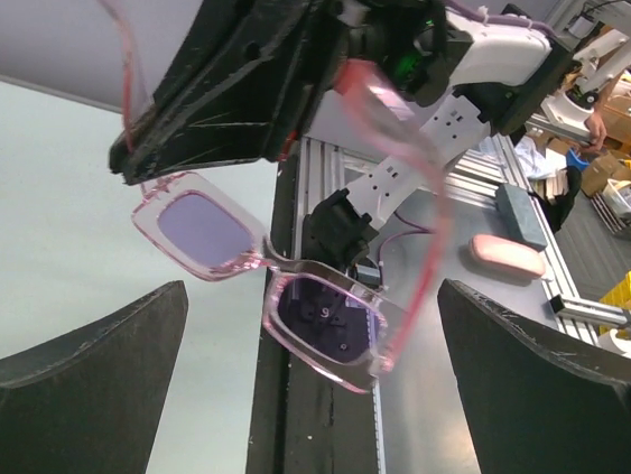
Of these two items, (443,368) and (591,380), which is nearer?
(591,380)

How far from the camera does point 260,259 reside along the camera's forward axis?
8.37 inches

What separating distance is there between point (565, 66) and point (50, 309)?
643 millimetres

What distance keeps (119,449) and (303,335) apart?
4.07 inches

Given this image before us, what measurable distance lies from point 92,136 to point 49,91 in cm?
12.6

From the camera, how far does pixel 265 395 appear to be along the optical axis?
541mm

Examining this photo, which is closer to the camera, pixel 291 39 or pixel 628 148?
pixel 291 39

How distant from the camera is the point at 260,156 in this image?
24.9cm

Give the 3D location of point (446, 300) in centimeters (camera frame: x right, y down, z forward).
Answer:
(4.2, 2.1, 14.2)

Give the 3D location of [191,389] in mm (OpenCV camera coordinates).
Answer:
(-146, 179, 514)

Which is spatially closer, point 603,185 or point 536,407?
point 536,407

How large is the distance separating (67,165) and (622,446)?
2.394ft

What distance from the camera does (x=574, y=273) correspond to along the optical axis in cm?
229.3

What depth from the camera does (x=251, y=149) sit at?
24.5 centimetres

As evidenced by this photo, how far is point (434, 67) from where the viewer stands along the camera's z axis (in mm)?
323

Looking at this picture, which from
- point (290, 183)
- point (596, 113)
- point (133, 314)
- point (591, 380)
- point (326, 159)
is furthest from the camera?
point (596, 113)

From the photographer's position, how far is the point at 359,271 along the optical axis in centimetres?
68.1

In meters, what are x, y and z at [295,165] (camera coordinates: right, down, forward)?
(-0.039, -0.137, 0.833)

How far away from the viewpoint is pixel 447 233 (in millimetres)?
846

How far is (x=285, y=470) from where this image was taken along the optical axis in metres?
0.49

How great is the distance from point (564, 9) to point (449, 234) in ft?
1.35

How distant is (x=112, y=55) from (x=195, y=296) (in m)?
0.45

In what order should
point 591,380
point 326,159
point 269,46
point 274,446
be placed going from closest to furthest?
point 591,380 < point 269,46 < point 274,446 < point 326,159
